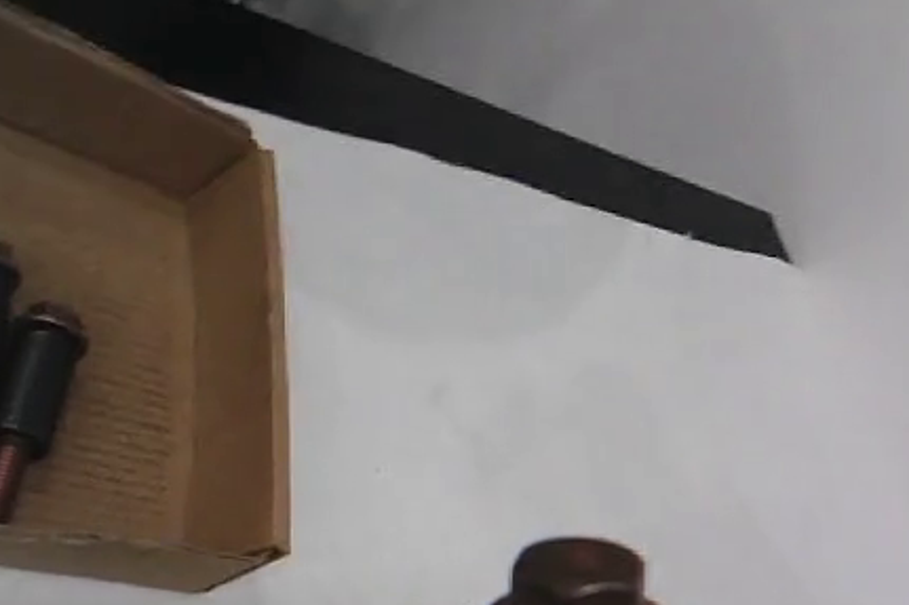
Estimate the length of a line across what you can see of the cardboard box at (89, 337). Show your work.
Physical size ≈ 16.3 cm
Opposite edges: (89, 47), (89, 576)
Size in pixels = 576 − 47 = 529 px
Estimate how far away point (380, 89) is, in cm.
50.1
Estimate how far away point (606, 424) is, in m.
0.521
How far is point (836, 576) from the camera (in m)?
0.639
